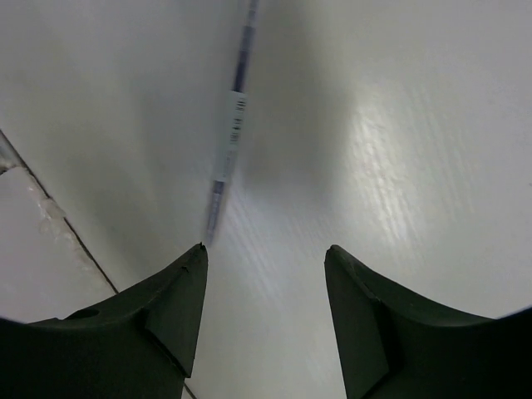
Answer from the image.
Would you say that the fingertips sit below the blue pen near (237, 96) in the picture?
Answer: yes
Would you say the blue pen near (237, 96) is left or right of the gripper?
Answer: left
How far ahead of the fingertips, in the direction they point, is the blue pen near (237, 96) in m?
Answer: ~0.073 metres
